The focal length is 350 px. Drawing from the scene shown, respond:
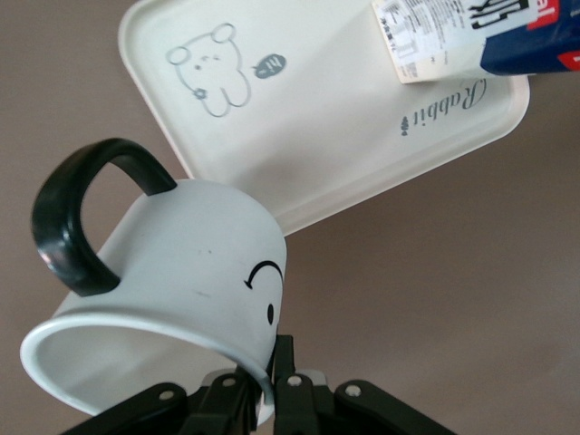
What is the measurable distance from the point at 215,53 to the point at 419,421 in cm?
28.9

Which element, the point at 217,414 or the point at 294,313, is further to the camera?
the point at 294,313

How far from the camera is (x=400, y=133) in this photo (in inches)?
12.69

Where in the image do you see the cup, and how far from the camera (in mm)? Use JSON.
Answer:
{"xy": [172, 290], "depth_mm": 107}

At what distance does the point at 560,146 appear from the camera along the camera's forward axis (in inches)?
13.39

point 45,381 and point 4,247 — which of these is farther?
point 4,247

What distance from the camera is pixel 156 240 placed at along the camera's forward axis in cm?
12.1

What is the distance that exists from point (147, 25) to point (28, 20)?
0.089 metres

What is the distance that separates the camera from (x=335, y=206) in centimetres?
33.5

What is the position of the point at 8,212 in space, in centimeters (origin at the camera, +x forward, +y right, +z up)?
(31.4, -25.6, 0.8)

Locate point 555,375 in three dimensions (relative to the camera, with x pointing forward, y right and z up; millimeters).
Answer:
(437, 330, -194)

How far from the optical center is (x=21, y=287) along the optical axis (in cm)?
33.7

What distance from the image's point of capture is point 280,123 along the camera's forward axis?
1.013 feet

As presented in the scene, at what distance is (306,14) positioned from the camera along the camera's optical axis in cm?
28.4

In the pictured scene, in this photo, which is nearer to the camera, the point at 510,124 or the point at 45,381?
the point at 45,381

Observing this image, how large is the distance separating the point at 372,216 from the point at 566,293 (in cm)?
25.5

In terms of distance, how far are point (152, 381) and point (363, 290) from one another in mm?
248

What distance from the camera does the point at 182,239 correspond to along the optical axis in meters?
0.123
